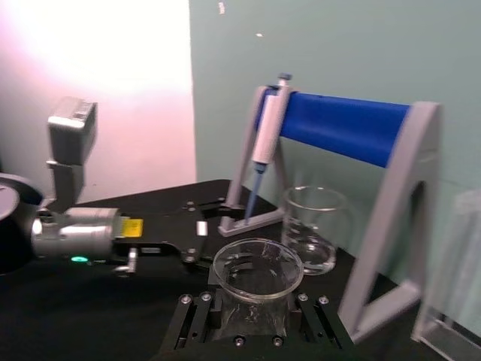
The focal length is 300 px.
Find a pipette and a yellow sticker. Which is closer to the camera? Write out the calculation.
Pipette: at (274, 101), depth ≈ 43.6 cm
Yellow sticker: at (131, 226), depth ≈ 32.1 cm
Comparison: 32.1 < 43.6
Closer to the camera: yellow sticker
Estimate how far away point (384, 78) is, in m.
0.406
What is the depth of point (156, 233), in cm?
31.9
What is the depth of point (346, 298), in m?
0.336
